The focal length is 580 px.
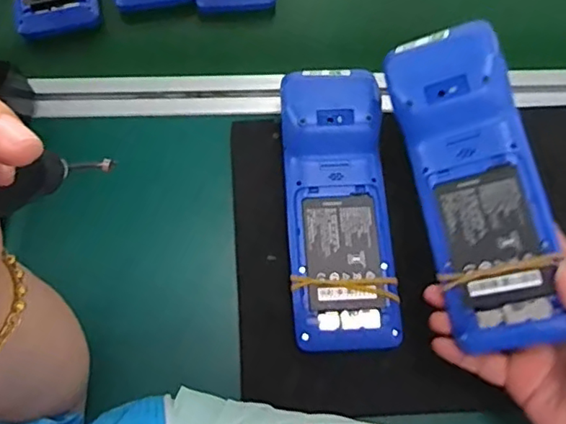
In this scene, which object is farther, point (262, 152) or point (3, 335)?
point (262, 152)

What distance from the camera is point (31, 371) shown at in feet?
1.048

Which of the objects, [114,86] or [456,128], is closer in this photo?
[456,128]

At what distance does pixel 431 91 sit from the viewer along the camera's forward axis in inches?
16.15

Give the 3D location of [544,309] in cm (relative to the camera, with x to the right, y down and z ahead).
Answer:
(16.8, 6.2, 38.6)

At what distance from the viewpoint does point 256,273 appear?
47.0 centimetres

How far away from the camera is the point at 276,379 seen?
44.9cm

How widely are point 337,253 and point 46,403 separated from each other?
229mm

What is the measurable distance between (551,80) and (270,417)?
41.0 cm

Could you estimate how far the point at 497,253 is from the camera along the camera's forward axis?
1.317 feet

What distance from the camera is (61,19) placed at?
1.781 ft

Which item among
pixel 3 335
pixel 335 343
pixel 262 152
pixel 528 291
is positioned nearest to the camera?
pixel 3 335

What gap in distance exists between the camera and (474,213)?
41.2 centimetres

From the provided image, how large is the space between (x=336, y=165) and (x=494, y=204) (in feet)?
0.414

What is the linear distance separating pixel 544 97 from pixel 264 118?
0.864 feet

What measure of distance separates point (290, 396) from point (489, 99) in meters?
0.262

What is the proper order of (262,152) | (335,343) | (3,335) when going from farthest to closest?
1. (262,152)
2. (335,343)
3. (3,335)

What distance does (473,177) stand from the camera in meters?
0.417

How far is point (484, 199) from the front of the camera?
16.16 inches

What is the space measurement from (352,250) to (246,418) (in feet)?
0.491

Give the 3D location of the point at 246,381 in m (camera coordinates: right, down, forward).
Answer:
(-0.028, 0.130, 0.451)

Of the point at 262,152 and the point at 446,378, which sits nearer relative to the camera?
the point at 446,378

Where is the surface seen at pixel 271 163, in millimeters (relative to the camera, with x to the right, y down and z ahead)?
(-10, -42, 499)
